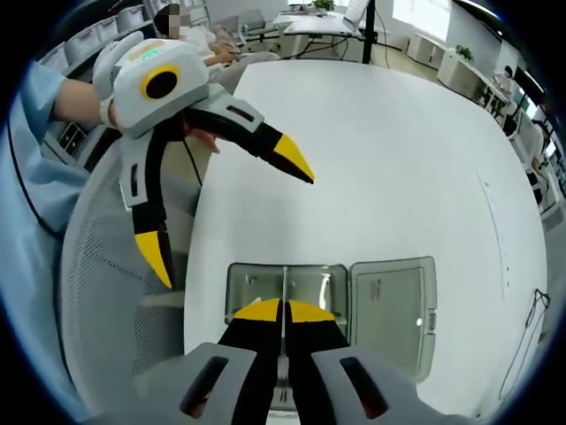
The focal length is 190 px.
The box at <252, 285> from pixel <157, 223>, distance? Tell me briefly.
Around 0.131 m, point to point.
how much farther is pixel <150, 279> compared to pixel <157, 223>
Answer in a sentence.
It's 0.110 m farther away.
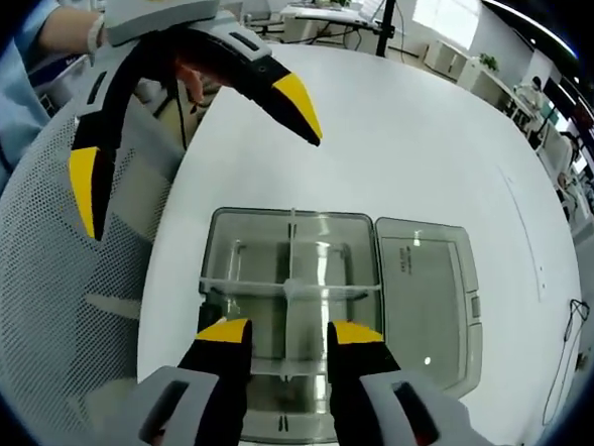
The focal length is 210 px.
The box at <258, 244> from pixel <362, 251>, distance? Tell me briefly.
Around 0.088 m, point to point.
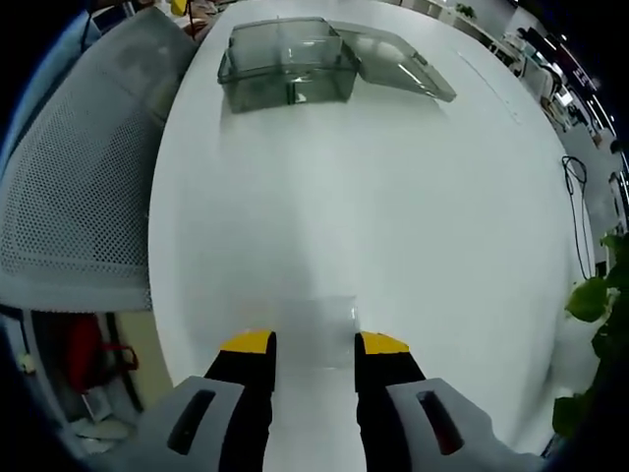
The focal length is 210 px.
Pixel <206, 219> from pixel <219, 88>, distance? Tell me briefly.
Around 0.157 m, point to point.
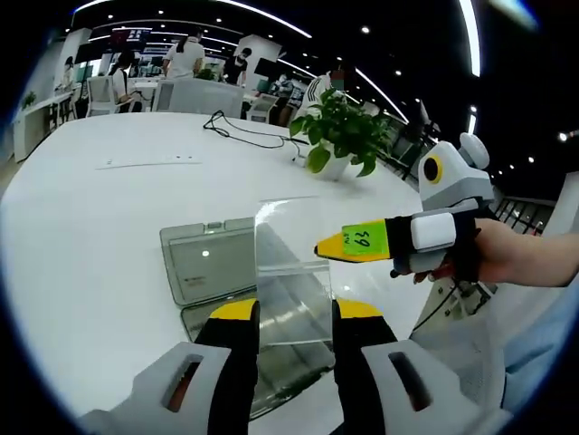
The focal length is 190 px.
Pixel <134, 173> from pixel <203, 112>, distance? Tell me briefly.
Around 0.766 m, point to point.
